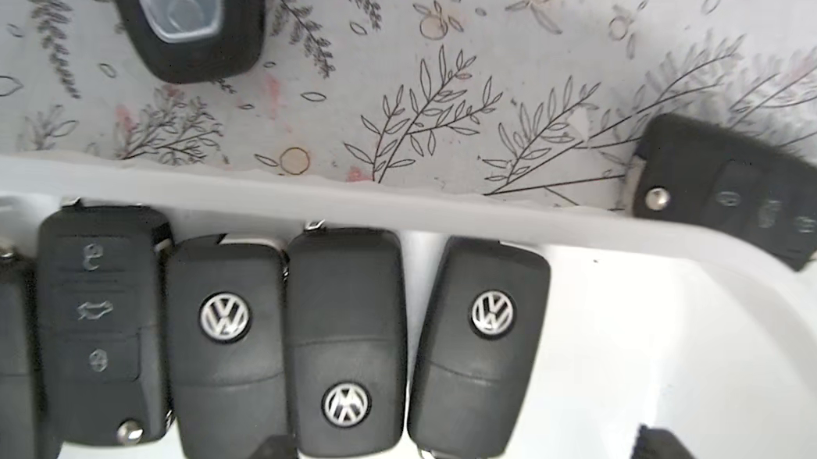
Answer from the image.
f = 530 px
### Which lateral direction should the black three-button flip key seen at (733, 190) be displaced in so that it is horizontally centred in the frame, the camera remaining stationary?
Left

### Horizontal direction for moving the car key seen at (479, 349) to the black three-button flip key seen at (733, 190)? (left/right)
Right

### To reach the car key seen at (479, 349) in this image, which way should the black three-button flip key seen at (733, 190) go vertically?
Down

